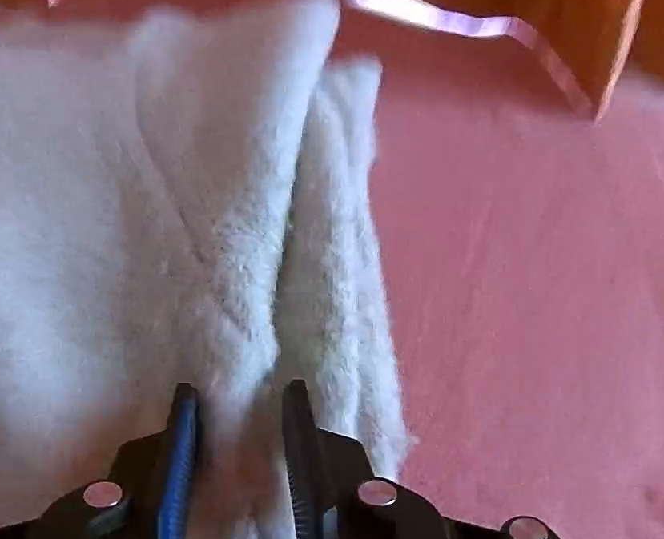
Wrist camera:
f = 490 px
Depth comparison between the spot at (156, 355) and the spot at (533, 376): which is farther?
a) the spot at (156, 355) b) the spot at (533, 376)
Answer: b
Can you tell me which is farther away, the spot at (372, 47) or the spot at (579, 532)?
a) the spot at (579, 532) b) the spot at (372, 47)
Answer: b
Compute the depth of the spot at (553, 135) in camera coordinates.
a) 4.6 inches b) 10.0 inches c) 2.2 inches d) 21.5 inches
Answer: b
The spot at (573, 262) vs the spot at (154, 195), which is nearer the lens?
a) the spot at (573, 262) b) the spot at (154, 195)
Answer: b
